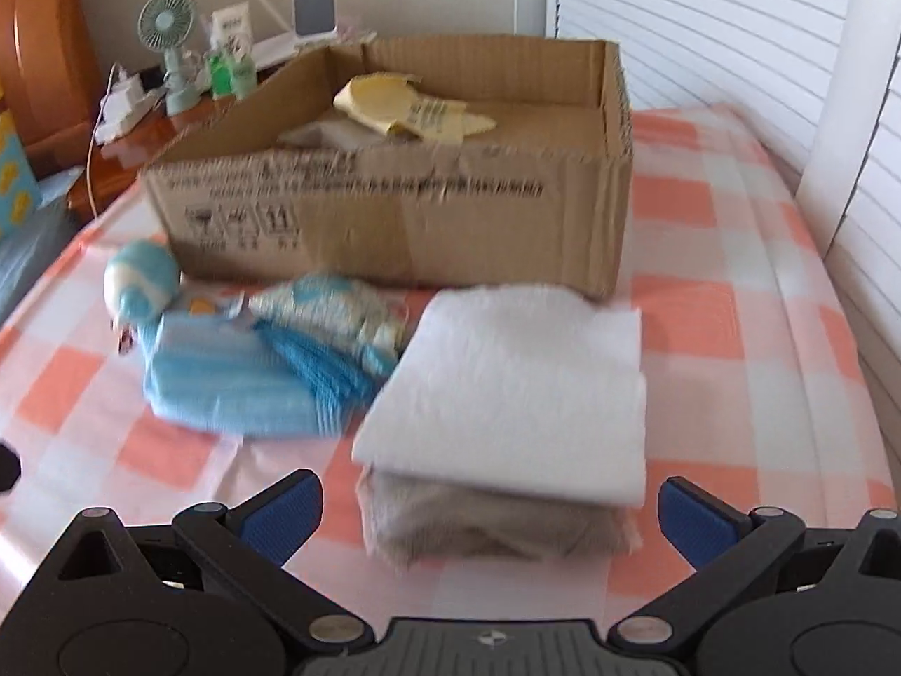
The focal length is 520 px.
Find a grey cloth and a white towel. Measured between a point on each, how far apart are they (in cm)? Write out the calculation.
Grey cloth: pixel (414, 519), depth ≈ 15.9 cm
White towel: pixel (515, 390), depth ≈ 18.8 cm
Difference in the image plane ≈ 5.2 cm
Depth difference = 18.8 - 15.9 = 2.9 cm
Total distance = sqrt(difference in the image plane^2 + depth difference^2) = sqrt(5.2^2 + 2.9^2) = 6.0 cm
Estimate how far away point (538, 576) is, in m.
0.162
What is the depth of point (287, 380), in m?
0.204
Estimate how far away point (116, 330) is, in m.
0.255
